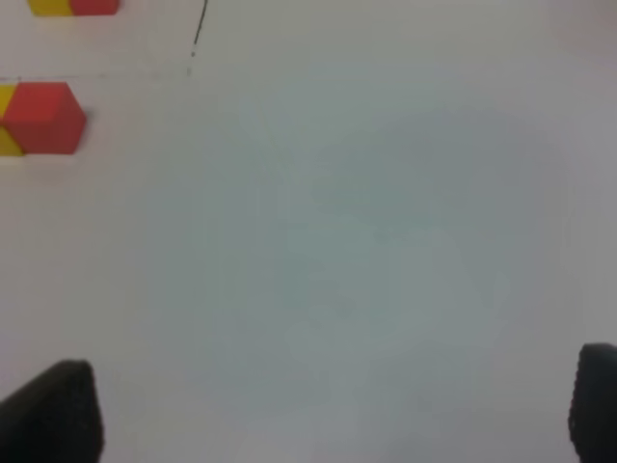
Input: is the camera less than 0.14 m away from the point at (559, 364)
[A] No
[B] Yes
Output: [A]
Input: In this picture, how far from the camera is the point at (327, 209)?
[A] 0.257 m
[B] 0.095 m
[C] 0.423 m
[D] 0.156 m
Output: [C]
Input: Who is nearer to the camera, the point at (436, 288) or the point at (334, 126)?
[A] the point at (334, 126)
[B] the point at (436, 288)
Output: [B]
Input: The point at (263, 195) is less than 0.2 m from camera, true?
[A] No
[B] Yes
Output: [A]
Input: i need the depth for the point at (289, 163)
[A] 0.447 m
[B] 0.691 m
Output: [A]
